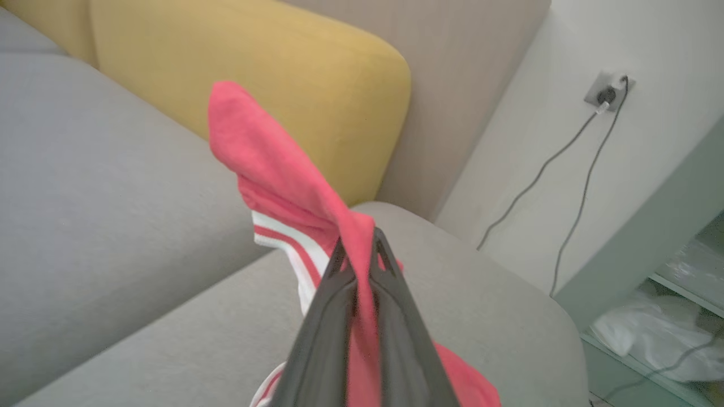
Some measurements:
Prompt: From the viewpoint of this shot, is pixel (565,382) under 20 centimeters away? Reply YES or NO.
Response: NO

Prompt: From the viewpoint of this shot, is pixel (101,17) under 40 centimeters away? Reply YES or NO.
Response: NO

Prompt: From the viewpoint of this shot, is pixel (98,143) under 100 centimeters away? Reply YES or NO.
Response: YES

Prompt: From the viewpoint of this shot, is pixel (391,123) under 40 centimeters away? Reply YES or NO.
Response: NO

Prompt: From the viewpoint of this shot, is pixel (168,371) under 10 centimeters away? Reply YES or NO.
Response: NO

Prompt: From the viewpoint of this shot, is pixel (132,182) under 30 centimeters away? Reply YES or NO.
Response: NO

